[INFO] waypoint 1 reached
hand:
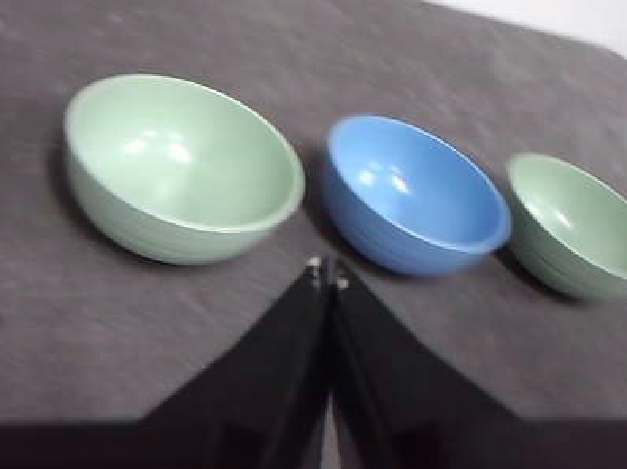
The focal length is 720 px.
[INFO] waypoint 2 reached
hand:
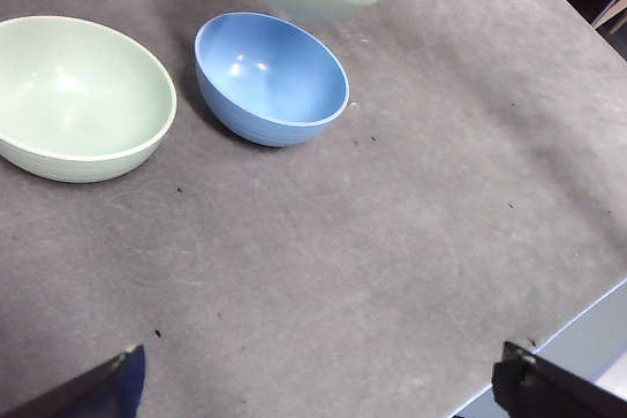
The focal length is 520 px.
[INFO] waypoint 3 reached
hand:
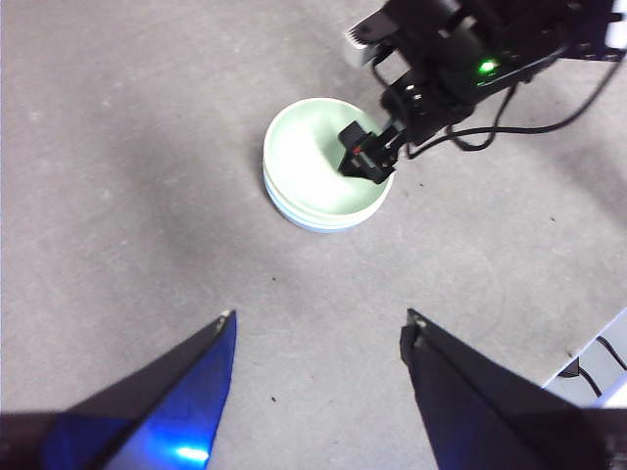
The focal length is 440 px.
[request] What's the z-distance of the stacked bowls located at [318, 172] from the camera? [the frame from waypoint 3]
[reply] The stacked bowls located at [318, 172] is at a depth of 19.9 in.
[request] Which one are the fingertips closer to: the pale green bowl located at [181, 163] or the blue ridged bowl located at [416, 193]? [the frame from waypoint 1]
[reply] Between the pale green bowl located at [181, 163] and the blue ridged bowl located at [416, 193], my fingertips are closest to the pale green bowl.
